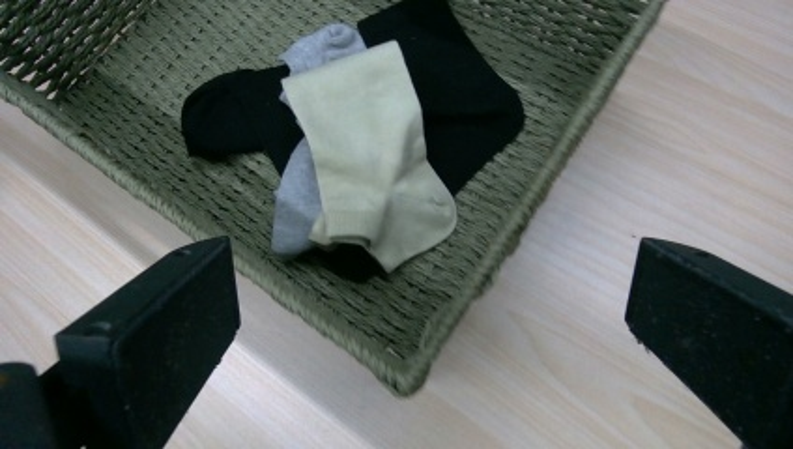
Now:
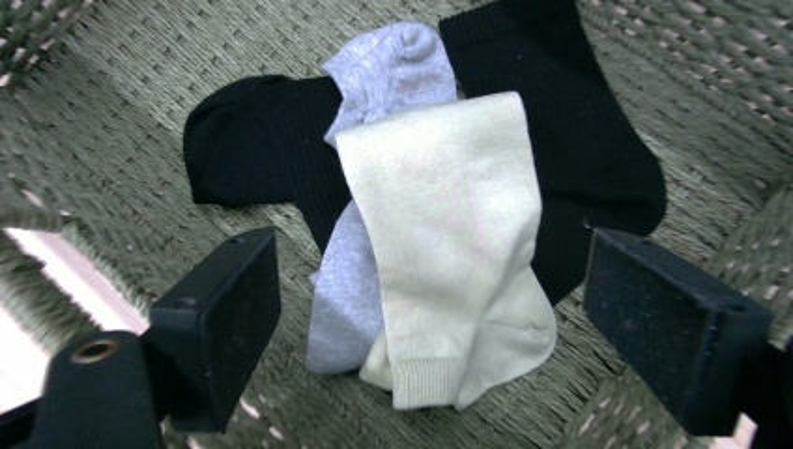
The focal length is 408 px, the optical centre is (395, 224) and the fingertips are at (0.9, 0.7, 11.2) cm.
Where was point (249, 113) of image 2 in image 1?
[227, 94]
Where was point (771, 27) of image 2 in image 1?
out of view
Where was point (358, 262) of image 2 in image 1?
[305, 170]
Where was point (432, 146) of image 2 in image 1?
[344, 78]
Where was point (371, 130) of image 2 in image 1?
[304, 73]
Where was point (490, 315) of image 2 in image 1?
[398, 189]
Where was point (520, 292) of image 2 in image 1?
[422, 179]
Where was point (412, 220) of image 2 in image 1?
[335, 127]
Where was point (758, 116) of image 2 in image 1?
[576, 55]
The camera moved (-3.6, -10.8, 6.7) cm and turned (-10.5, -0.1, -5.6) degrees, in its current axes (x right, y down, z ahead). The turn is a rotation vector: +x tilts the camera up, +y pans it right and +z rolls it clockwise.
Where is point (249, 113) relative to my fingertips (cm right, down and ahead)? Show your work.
In image 1: (227, 94)
Lens distortion: small
Without the rotation = (227, 94) rotated by (10.5, 0.1, 5.6) degrees = (232, -12)
Disparity in y = -12 - 113 = -125 px
Pixels from centre = -12 - 224 = -236 px
Depth = (focal length · move down - pixels from centre · move ahead) / disparity = (408 · (-10.8) - (-236) · 6.7) / (-125) = (-4406.4 - (-1581.2)) / (-125) = -2825.2 / (-125) = 22.6 cm
Right of the camera = (x - centre x) · depth / focal length = (249 - 395) · 22.6 / 408 = -8.1 cm
Down from the camera = (y - centre y) · depth / focal length = (113 - 224) · 22.6 / 408 = -6.1 cm
From the fingertips = (right, down, depth) - fingertips = (-8.1, -6.1, 22.6) - (0.9, 0.7, 11.2) = (-9.0, -6.8, 11.4) cm
If I closed now, would that point be between the fingertips? no
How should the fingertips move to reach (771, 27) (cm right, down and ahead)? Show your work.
In image 1: out of view, so can't triangulate
Depth by eye ≈ 16.7 cm
Right of the camera = (x - centre x) · depth / focal length = (771 - 395) · 16.7 / 408 = 15.4 cm
Down from the camera = (y - centre y) · depth / focal length = (27 - 224) · 16.7 / 408 = -8.1 cm
From the fingertips = (right, down, depth) - fingertips = (15.4, -8.1, 16.7) - (0.9, 0.7, 11.2) = (14.5, -8.8, 5.5) cm
If I closed now, would that point be between the fingertips? no
